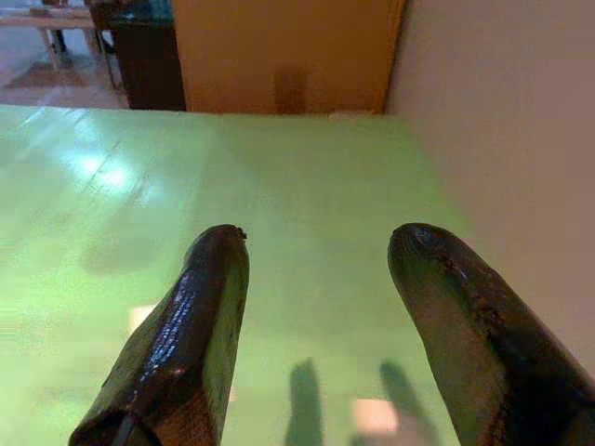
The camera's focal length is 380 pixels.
**Is pixel (520, 178) or is pixel (343, 347) the farther one from the camera?
(A) pixel (520, 178) (B) pixel (343, 347)**
A

**Is pixel (301, 161) or is pixel (40, 249) the farther one from the camera?
(A) pixel (301, 161) (B) pixel (40, 249)**
A

**Is pixel (19, 231) or is pixel (36, 297) the farther one from the camera?
(A) pixel (19, 231) (B) pixel (36, 297)**
A

**How far is pixel (35, 272) away from pixel (19, 231)?
(A) 2.8 centimeters (B) 1.3 centimeters (C) 5.8 centimeters (D) 0.6 centimeters**
C

**Could you estimate how far pixel (35, 272) is from the camera?
(A) 91.0 centimeters (B) 50.3 centimeters (C) 164.4 centimeters (D) 27.9 centimeters**
D

**Roughly how far is pixel (36, 297) from pixel (520, 178) in the actual scene?
(A) 157.6 centimeters (B) 36.5 centimeters (C) 17.6 centimeters (D) 75.8 centimeters**
B

